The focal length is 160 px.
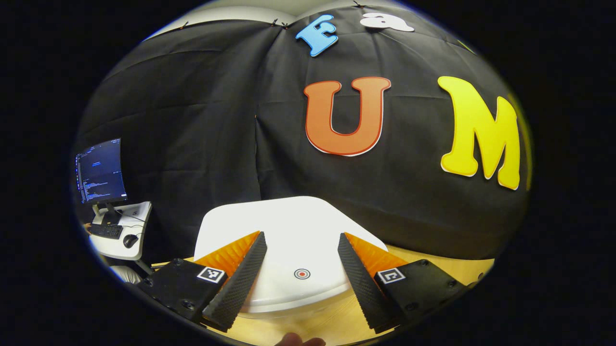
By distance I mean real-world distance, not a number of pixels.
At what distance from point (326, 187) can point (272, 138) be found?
0.332 m

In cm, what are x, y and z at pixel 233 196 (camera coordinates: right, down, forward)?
(-36.2, 12.6, 68.2)

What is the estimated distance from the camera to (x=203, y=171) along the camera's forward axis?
0.590 m

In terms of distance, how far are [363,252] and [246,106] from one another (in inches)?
29.44

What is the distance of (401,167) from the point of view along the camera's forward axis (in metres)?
0.336

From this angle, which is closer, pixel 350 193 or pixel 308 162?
pixel 350 193

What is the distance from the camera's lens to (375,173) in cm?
38.4

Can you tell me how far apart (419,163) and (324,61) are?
1.620ft

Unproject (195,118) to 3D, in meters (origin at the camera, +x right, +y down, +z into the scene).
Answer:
(-0.492, -0.276, 0.503)

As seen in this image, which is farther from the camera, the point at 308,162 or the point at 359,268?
the point at 308,162

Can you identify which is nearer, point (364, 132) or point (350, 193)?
point (364, 132)

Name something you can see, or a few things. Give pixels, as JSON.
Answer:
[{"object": "small white desk", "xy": [124, 237]}, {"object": "monitor", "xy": [100, 171]}]

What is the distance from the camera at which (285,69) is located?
1.728ft

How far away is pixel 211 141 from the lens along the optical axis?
0.574m

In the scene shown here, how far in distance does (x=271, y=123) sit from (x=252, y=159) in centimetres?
21.4

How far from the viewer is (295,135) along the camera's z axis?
1.784 ft

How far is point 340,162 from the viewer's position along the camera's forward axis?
449mm

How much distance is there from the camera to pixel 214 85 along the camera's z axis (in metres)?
0.495
